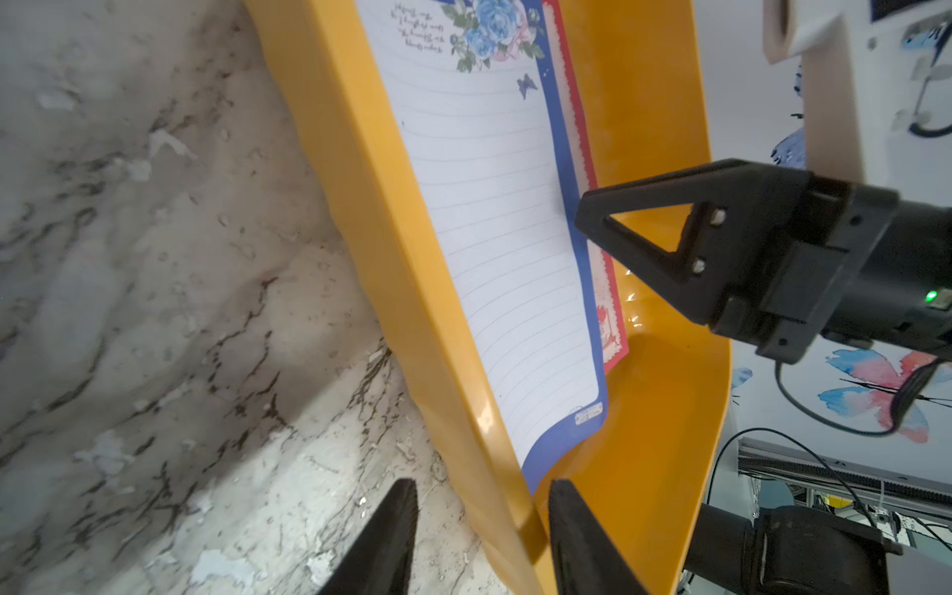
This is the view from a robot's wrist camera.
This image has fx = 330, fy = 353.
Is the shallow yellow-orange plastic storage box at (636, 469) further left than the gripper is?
No.
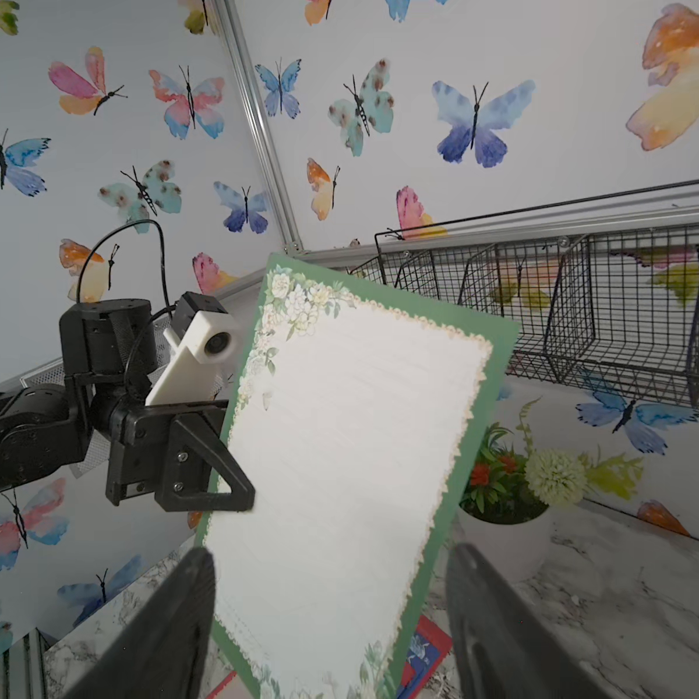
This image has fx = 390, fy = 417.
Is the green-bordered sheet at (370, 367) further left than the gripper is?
No.
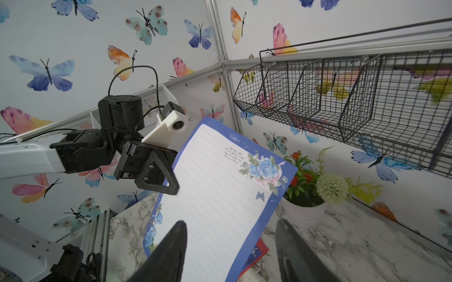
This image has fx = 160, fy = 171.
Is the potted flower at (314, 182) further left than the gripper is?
No.
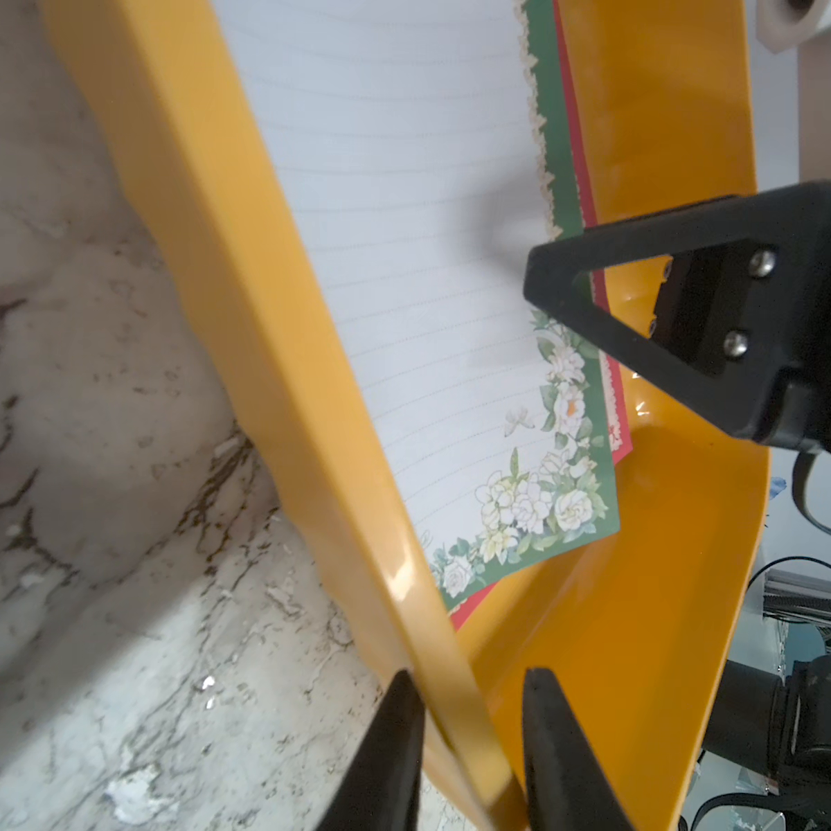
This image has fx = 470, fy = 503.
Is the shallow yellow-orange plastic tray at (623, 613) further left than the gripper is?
No.
